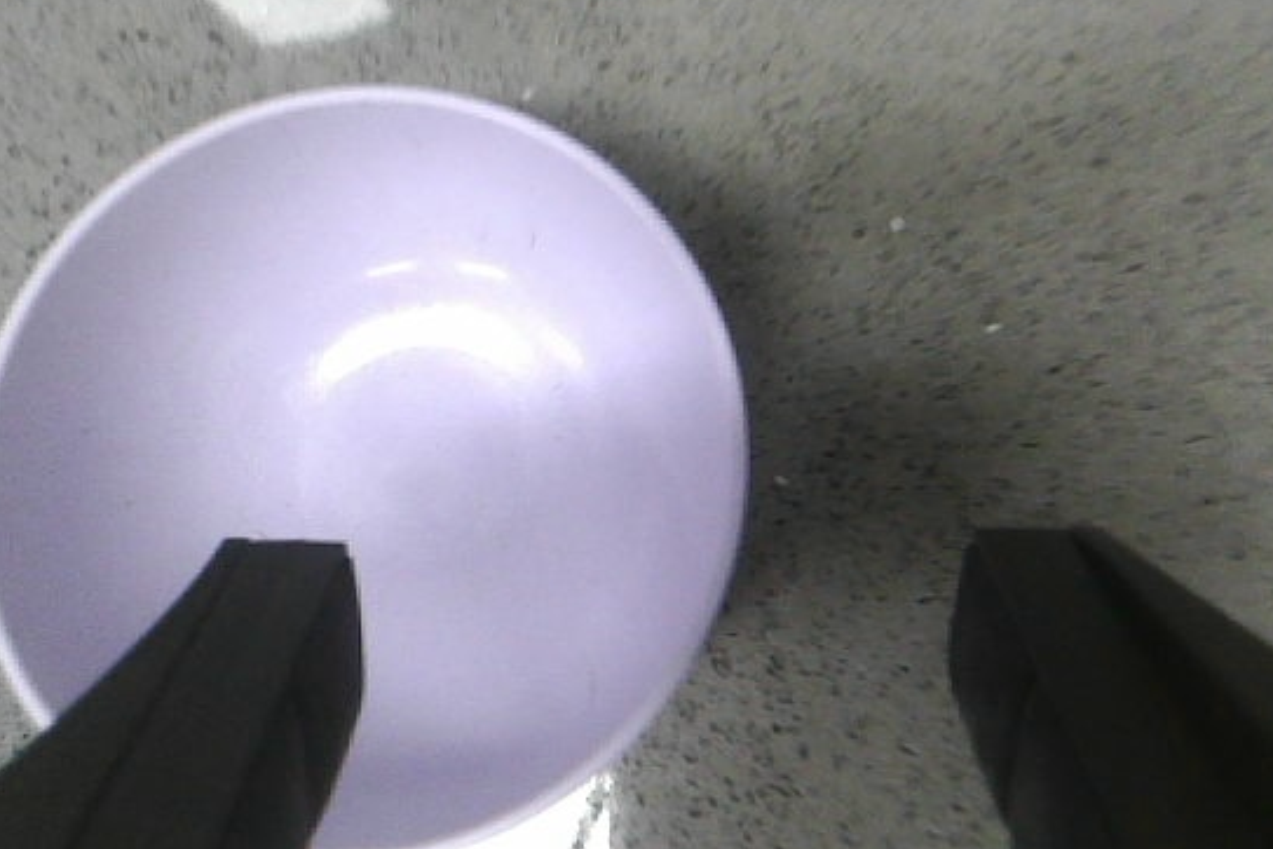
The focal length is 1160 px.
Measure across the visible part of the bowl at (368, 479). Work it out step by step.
Physical size ≈ 13.5 cm
Endpoints: (35, 271), (683, 677)
Size in the image = √((683 - 35)² + (677 - 271)²) = 765 px
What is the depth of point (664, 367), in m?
0.226
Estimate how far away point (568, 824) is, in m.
0.243
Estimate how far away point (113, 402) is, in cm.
22.1
